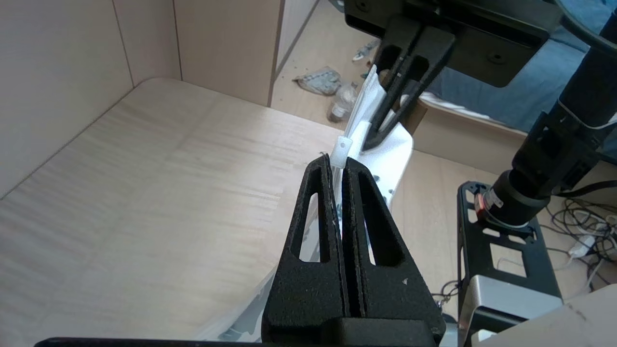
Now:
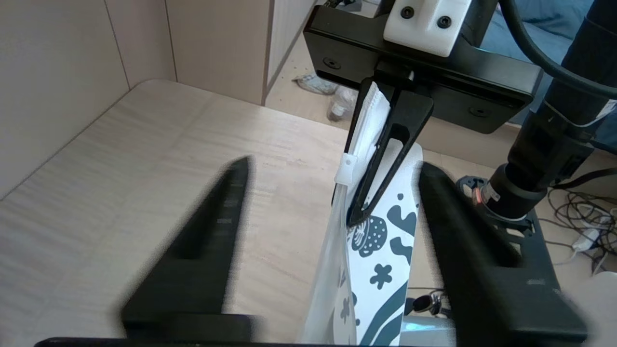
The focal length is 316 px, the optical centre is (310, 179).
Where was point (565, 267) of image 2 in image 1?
[561, 273]
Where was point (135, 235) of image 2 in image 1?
[139, 237]
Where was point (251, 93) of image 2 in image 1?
[256, 92]
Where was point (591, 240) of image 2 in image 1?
[587, 246]
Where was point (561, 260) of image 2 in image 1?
[557, 266]
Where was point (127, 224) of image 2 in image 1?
[130, 226]
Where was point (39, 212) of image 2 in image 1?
[41, 212]
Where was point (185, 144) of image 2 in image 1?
[191, 145]
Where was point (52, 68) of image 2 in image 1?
[56, 64]
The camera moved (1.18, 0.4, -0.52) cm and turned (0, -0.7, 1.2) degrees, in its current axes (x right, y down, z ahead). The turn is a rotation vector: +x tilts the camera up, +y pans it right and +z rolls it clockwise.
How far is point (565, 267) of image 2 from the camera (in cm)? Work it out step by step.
In image 1: (561, 273)
Lens distortion: small
With the camera's turn undone = (561, 273) rotated by (0, 0.7, -1.2) degrees = (569, 269)
Parallax in x = 569 - 565 = 4 px, too small to triangulate
Estimated depth ≈ 128.0 cm
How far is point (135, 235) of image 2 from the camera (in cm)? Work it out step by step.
In image 1: (139, 237)
Lens distortion: small
With the camera's turn undone = (139, 237) rotated by (0, 0.7, -1.2) degrees = (145, 240)
Parallax in x = 145 - 135 = 10 px
Pixels from centre = 145 - 310 = -165 px
Depth = (focal length · move right - pixels from centre · move ahead) / parallax = (316 · 1.18 - (-165) · (-0.52)) / 10 = (372.88 - 85.8) / 10 = 287.08 / 10 = 28.7 cm
